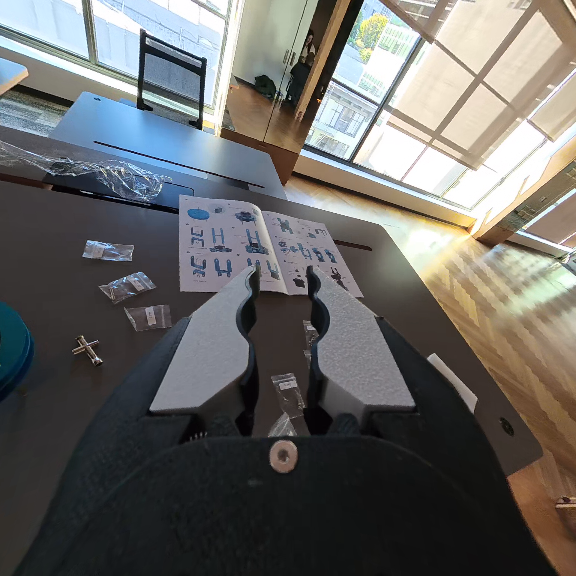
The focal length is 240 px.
In this picture, how far from the camera is the dark counter at [46, 224], in centimeters? No need to be exact. Say it as you would aloud. thirty-eight centimetres
In this picture, how far from the camera is the surface at [541, 366], in centimeters? No need to be exact. Say it as you would aloud. two hundred ninety-three centimetres
In this picture, how far from the camera is the open booklet at [249, 240], in centimeters? No need to be exact. Say it as you would aloud. fifty-four centimetres
In this picture, how far from the camera is the cross-shaped metal wrench at [86, 349], in centimeters? No need to be exact. Say it as you would aloud. twenty-nine centimetres
In this picture, how far from the camera is the surface at [387, 21], in centimeters? No need to be exact. Say it as you would aloud. two hundred seventy-one centimetres
